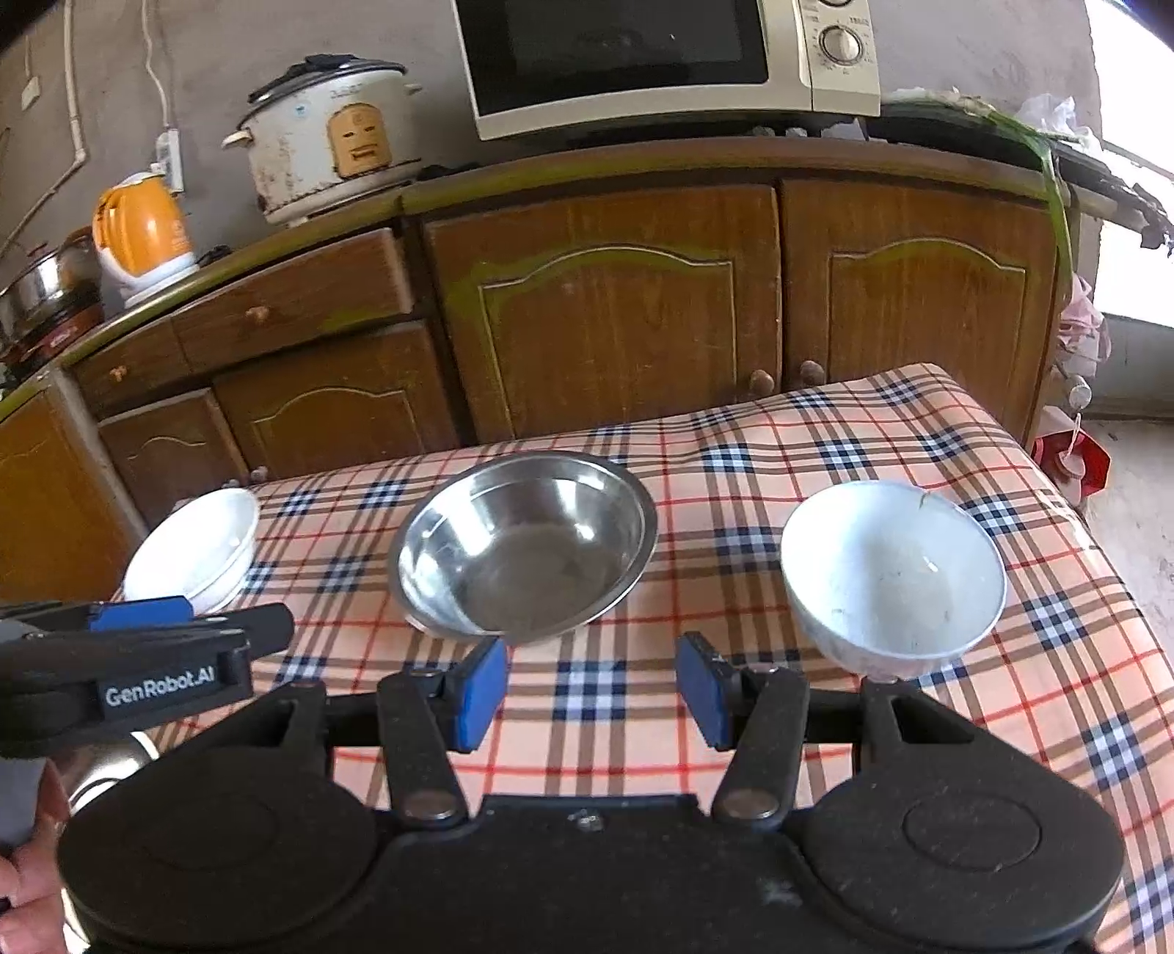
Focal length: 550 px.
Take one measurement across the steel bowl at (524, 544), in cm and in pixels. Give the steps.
Real size ≈ 16.6 cm
Edge pixels: (393, 592), (654, 505)
Apparent size = √((654 - 393)² + (592 - 505)²) = 275 px
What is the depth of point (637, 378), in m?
0.589
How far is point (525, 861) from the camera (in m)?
0.048
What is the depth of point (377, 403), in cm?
64.9
